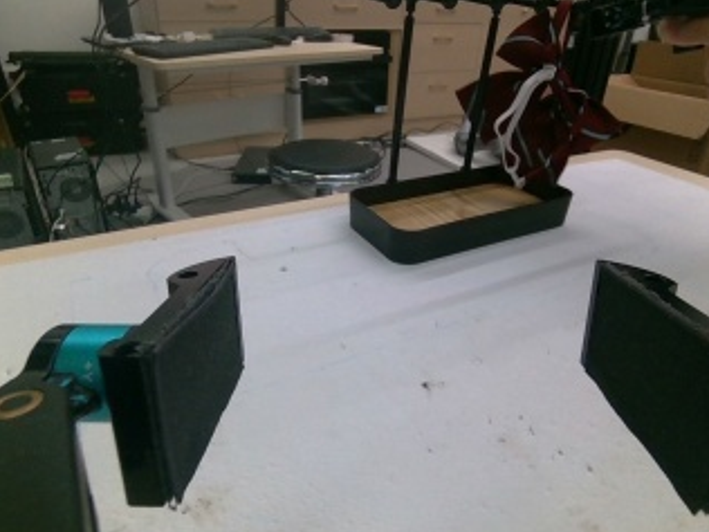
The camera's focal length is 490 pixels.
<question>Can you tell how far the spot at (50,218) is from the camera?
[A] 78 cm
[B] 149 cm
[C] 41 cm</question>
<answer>B</answer>
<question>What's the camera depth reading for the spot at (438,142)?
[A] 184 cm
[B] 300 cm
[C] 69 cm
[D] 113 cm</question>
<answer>B</answer>
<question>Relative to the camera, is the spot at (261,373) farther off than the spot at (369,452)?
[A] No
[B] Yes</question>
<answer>B</answer>
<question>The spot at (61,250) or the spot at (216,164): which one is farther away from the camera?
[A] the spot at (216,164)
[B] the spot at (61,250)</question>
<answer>A</answer>
